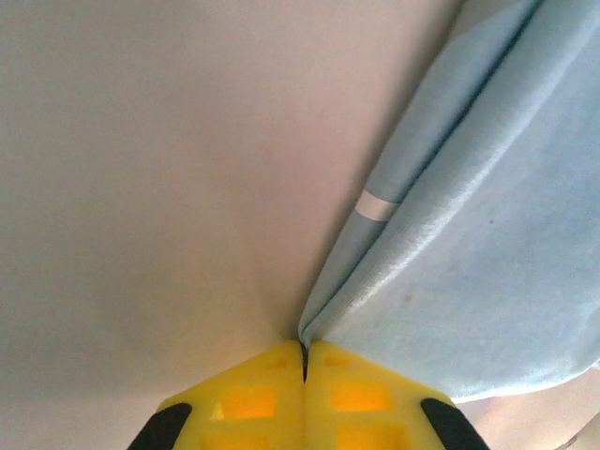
How much distance lies between pixel 71,402 and pixel 308,72, point to point?
A: 0.219 meters
B: 0.129 meters
C: 0.045 meters
D: 0.076 meters
D
Work out how far pixel 308,72 is from the camera's viewpoint.
A: 0.056 meters
B: 0.204 meters
C: 0.107 meters
D: 0.030 meters
A
Let me know the depth of pixel 493,40.
A: 0.068 meters
B: 0.103 meters
A
At what distance from the camera does pixel 55,343 appear?
A: 0.032 meters
B: 0.062 meters
B
how far is pixel 256,61 from pixel 493,40 in real life
A: 0.046 meters
B: 0.021 meters
A
Compute the depth of pixel 439,371 in camera coordinates.
A: 0.131 meters
B: 0.062 meters
A
What depth would a depth sensor at the camera report for pixel 481,83?
A: 0.039 meters
B: 0.072 meters
B
